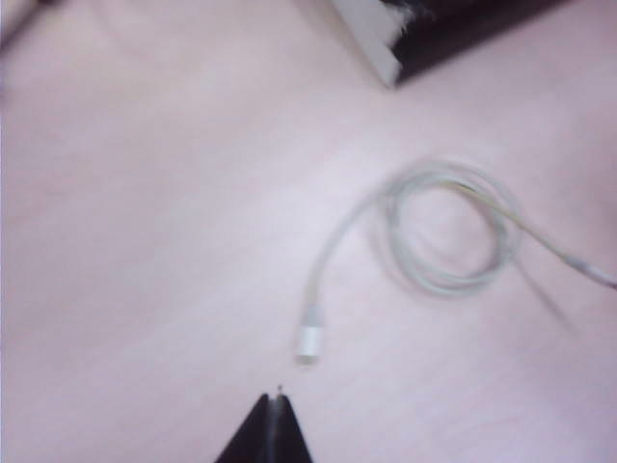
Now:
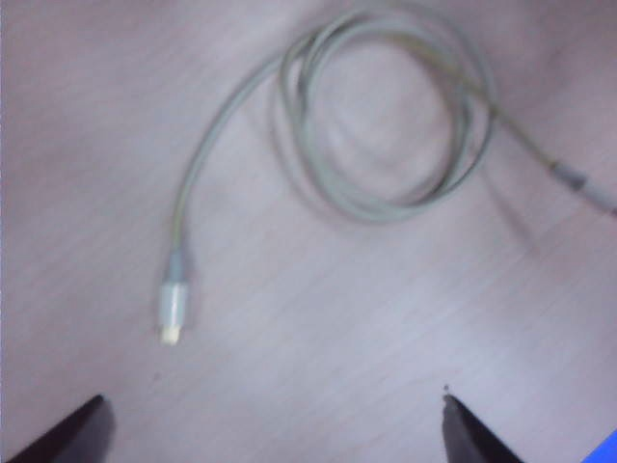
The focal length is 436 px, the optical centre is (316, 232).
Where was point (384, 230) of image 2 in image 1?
[451, 303]
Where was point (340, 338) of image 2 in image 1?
[424, 380]
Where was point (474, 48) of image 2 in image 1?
[502, 190]
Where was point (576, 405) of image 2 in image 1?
out of view
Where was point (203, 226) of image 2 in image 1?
[333, 293]
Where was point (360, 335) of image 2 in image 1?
[438, 380]
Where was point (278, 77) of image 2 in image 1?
[377, 207]
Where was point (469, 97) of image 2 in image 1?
[503, 219]
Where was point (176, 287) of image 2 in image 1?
[314, 330]
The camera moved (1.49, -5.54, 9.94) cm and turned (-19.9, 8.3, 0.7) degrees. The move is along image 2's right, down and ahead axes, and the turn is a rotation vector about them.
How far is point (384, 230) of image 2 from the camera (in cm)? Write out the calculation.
Same point in image 1: (451, 303)
Lens distortion: small
Without the rotation = (451, 303) rotated by (19.9, -8.3, -0.7) degrees = (384, 149)
Parallax in y = 149 − 230 = -81 px
Pixels from centre = 149 − 232 = -83 px
Depth = (focal length × move down − pixels from centre × move ahead) ÷ parallax = (436 × (-5.54) − (-83) × 9.94) ÷ (-81) = (-2415.44 − (-825.02)) ÷ (-81) = -1590.42 ÷ (-81) = 19.6 cm
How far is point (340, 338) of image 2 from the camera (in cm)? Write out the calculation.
Same point in image 1: (424, 380)
Lens distortion: small
Without the rotation = (424, 380) rotated by (19.9, -8.3, -0.7) degrees = (355, 221)
Parallax in y = 221 − 338 = -117 px
Pixels from centre = 221 − 232 = -11 px
Depth = (focal length × move down − pixels from centre × move ahead) ÷ parallax = (436 × (-5.54) − (-11) × 9.94) ÷ (-117) = (-2415.44 − (-109.34)) ÷ (-117) = -2306.1 ÷ (-117) = 19.7 cm
